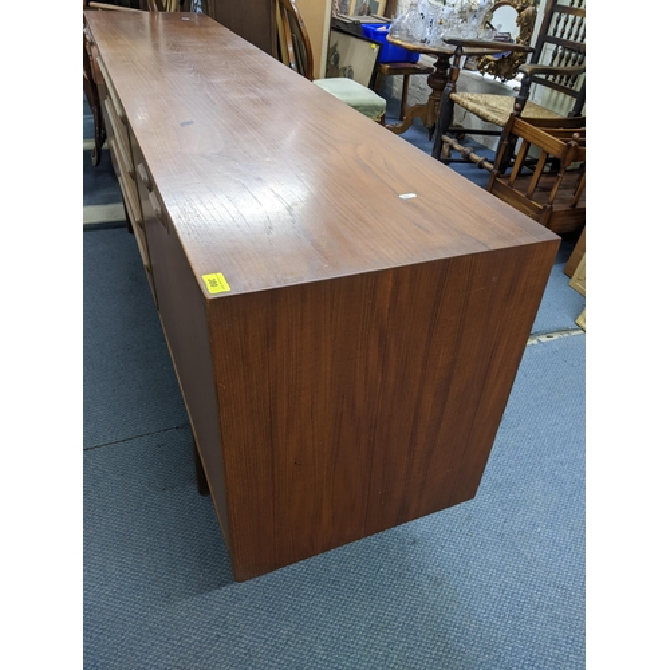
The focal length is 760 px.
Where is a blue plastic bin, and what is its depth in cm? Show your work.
Position in the image: (386, 47)
Edge pixels: (362, 24), (416, 62)
Size in pixels = √((416 - 362)² + (62 - 24)²) = 66 px
Physical size ≈ 33.3 cm
Distance = focal length × physical size / size in pixels = 760 × 33.3 / 66 = 383.5 cm
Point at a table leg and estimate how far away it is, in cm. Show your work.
Position in the image: (430, 103)
Edge pixels: (398, 134), (449, 56)
Size in pixels = √((449 - 398)² + (134 - 56)²) = 93 px
Physical size ≈ 43.0 cm
Distance = focal length × physical size / size in pixels = 760 × 43.0 / 93 = 351.4 cm
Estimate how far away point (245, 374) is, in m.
1.43
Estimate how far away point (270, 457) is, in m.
1.52
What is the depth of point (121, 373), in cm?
217.6
